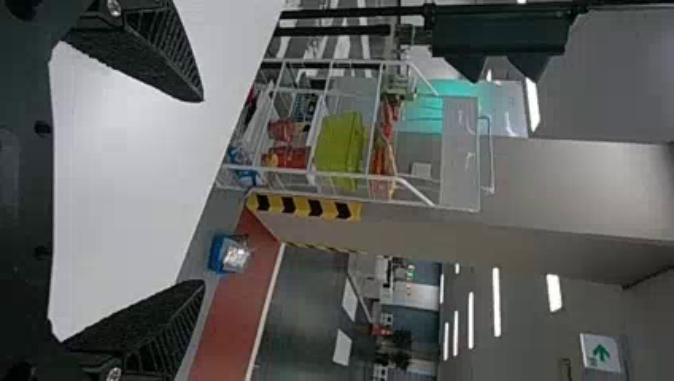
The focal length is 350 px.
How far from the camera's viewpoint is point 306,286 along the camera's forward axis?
158.49 inches

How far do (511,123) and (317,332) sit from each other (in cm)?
358.1

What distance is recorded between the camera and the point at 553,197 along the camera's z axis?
207.2 cm

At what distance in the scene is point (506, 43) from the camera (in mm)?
1922

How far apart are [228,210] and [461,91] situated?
6.400 feet

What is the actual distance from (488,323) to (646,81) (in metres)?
4.802

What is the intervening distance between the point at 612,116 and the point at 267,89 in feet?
9.650

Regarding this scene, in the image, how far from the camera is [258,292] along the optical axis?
2.814 m

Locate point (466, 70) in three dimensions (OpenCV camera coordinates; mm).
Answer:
(766, -731, 2117)

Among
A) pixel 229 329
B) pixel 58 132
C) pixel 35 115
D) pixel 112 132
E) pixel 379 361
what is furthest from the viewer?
pixel 379 361

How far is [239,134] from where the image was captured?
192.6 cm

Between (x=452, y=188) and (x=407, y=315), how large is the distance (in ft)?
37.888

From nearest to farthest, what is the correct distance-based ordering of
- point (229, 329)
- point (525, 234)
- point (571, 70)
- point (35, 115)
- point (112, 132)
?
point (35, 115), point (112, 132), point (525, 234), point (229, 329), point (571, 70)

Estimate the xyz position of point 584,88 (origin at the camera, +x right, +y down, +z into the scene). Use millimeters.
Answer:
(2571, -1075, 3632)

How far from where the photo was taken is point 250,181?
1.727 meters

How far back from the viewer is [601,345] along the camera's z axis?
8.008ft

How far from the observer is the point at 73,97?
0.338m

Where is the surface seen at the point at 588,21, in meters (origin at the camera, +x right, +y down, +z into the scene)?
(2.753, -1.874, 3.814)

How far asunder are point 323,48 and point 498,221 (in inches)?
108.79

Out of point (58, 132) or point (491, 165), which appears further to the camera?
point (491, 165)

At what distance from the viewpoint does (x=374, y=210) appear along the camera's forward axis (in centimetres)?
227.9

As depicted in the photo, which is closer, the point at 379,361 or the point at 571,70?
the point at 571,70
